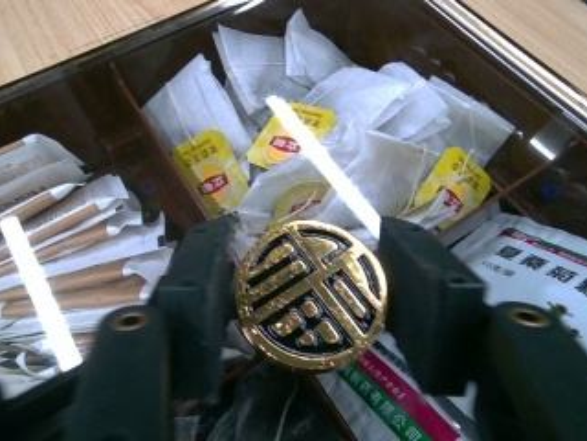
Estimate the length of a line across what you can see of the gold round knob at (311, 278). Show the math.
Physical size ≈ 3.3 cm
Endpoints: (311, 221), (311, 370)
Apparent size = 370 - 221 = 149 px
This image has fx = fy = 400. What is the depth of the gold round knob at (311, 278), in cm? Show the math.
Distance = focal length · physical size / apparent size = 400 · 3.3 / 149 = 8.9 cm
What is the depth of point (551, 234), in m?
0.148
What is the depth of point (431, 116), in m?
0.154
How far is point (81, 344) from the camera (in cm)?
11.0
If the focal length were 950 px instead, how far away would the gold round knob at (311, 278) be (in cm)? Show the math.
Distance = focal length · physical size / apparent size = 950 · 3.3 / 149 = 21.0 cm
